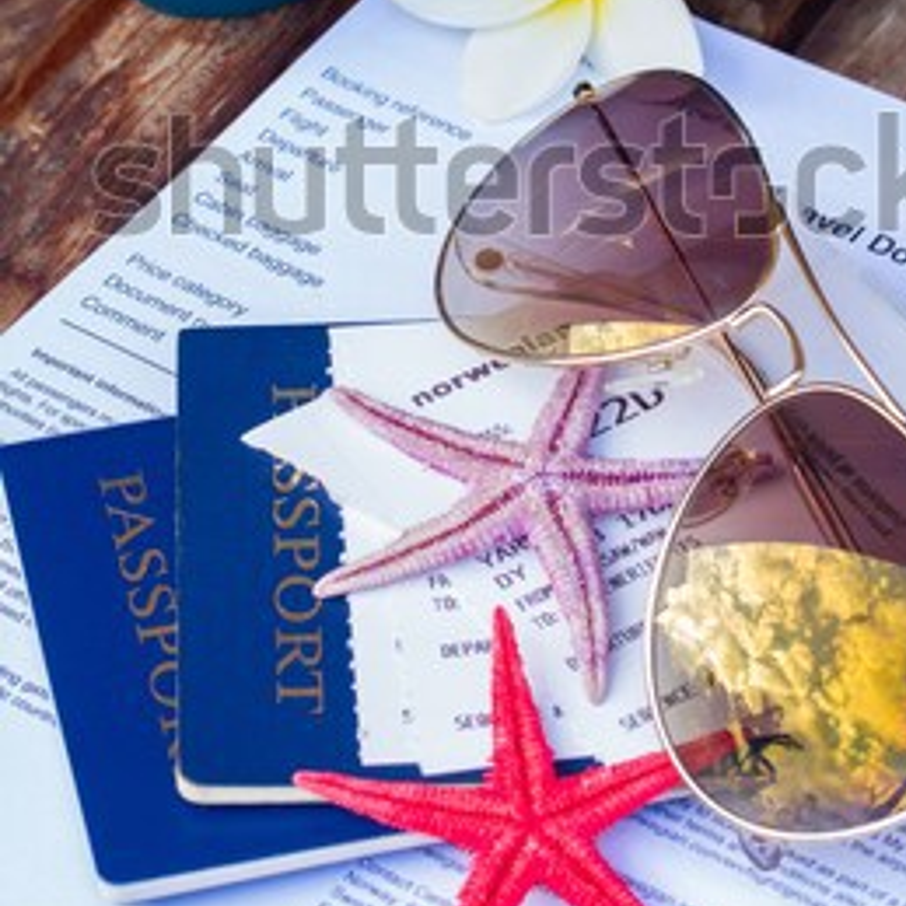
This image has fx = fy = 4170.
**Question:** How wide is the starfish seen at 519,505, for grasping purposes?
**Answer:** About 5.8 cm across.

**Question:** depth from camera for the starfish seen at 519,505
**Answer:** Roughly 68.6 cm from the viewpoint.

**Question:** The aviator sunglasses seen at 781,505 is how far from the camera?
**Answer:** The depth is 67.4 cm.

